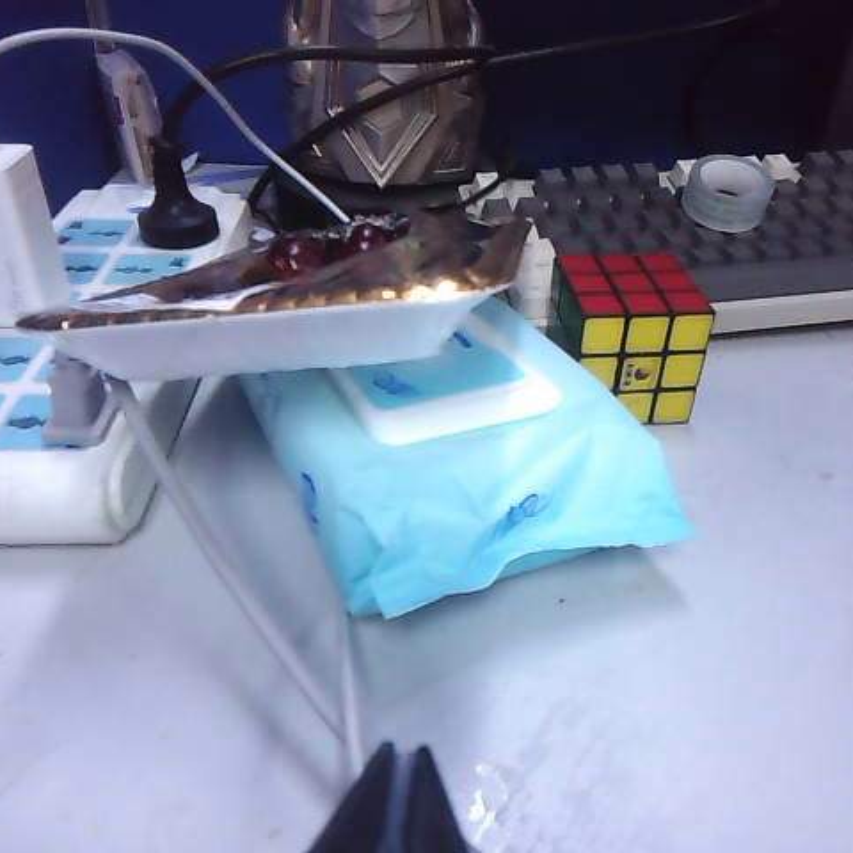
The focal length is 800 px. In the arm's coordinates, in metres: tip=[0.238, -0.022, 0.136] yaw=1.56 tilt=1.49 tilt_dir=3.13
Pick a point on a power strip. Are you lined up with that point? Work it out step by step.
Power strip: pixel (4, 445)
Spot straight below the gripper: below the picture
Offset right in the picture ≈ -0.158 m
Offset up in the picture ≈ 0.171 m
Picture right, in the arm's axes = (cos(yaw), sin(yaw)) = (cos(1.56), sin(1.56)) = (0.011, 1.000)
Picture up, in the arm's axes = (-sin(yaw), cos(yaw)) = (-1.000, 0.011)
Move = offset right × picture right + offset up × picture up = -0.158 × (0.011, 1.000) + 0.171 × (-1.000, 0.011) = (-0.173, -0.156) m
Target = tip + move = (0.238, -0.022) + (-0.173, -0.156) = (0.065, -0.178) m
Distance to move = √((-0.173)² + (-0.156)²) = 0.233 m
Lined up (within 0.02 m)? 0.233 ≥ 0.02, so no
